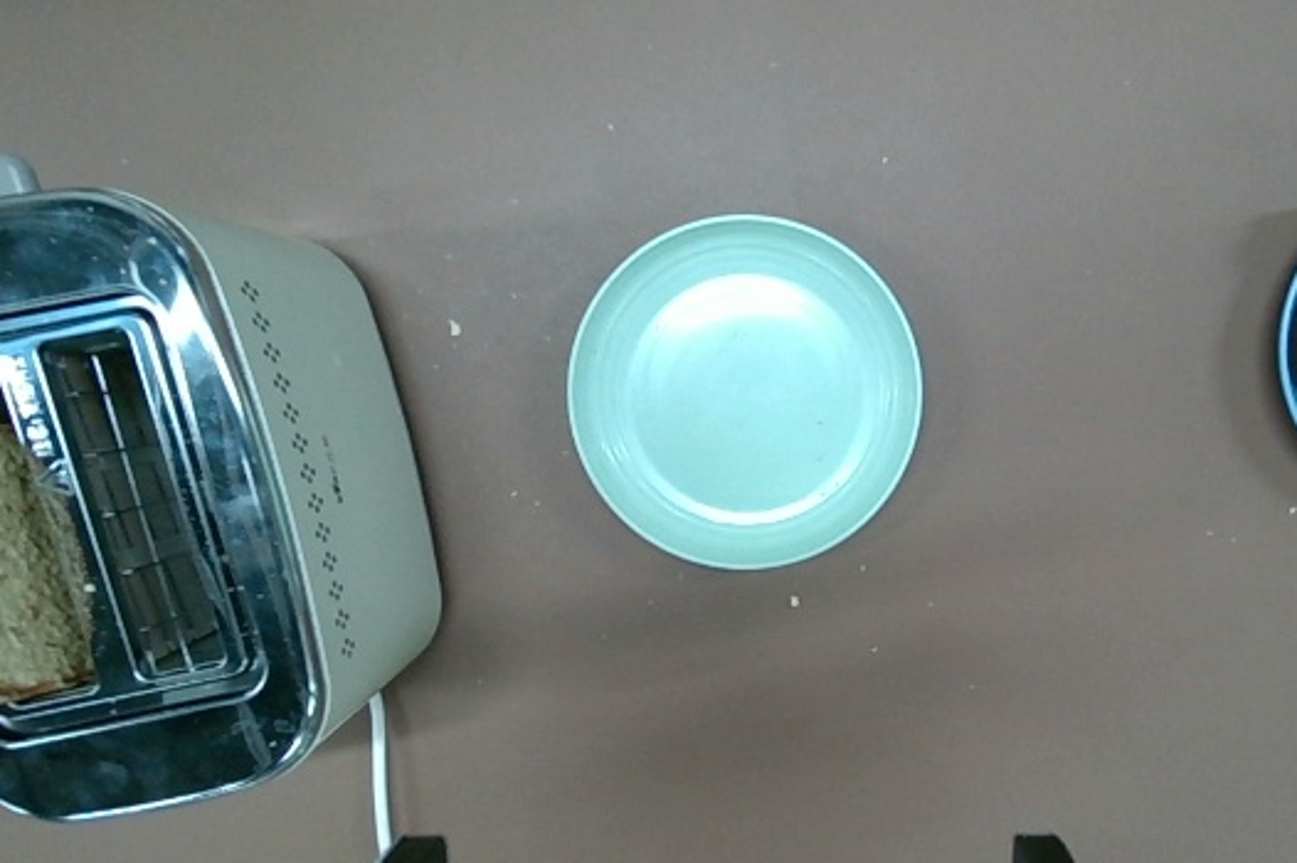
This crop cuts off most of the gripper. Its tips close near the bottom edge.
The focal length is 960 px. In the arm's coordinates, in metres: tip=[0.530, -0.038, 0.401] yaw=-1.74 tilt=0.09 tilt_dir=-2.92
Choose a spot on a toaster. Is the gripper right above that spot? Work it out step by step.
Toaster: at (198, 373)
Going straight down, the gripper lands at: (754, 484)
Offset right in the picture ≈ -0.213 m
Offset up in the picture ≈ 0.077 m
Picture right, in the arm's axes = (cos(yaw), sin(yaw)) = (cos(-1.74), sin(-1.74)) = (-0.168, -0.986)
Picture up, in the arm's axes = (-sin(yaw), cos(yaw)) = (0.986, -0.168)
Move = offset right * picture right + offset up * picture up = -0.213 * (-0.168, -0.986) + 0.077 * (0.986, -0.168) = (0.112, 0.197) m
New position = tip + move = (0.530, -0.038) + (0.112, 0.197) = (0.642, 0.159) m
Distance to move = sqrt(0.112^2 + 0.197^2) = 0.227 m
Lined up (within 0.02 m)? 0.227 >= 0.02, so no
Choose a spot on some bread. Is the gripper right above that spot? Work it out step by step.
Bread: at (43, 593)
Going straight down, the gripper lands at: (754, 484)
Offset right in the picture ≈ -0.283 m
Offset up in the picture ≈ -0.009 m
Picture right, in the arm's axes = (cos(yaw), sin(yaw)) = (cos(-1.74), sin(-1.74)) = (-0.168, -0.986)
Picture up, in the arm's axes = (-sin(yaw), cos(yaw)) = (0.986, -0.168)
Move = offset right * picture right + offset up * picture up = -0.283 * (-0.168, -0.986) + (-0.009) * (0.986, -0.168) = (0.039, 0.281) m
New position = tip + move = (0.530, -0.038) + (0.039, 0.281) = (0.569, 0.243) m
Distance to move = sqrt(0.039^2 + 0.281^2) = 0.284 m
Lined up (within 0.02 m)? 0.284 >= 0.02, so no
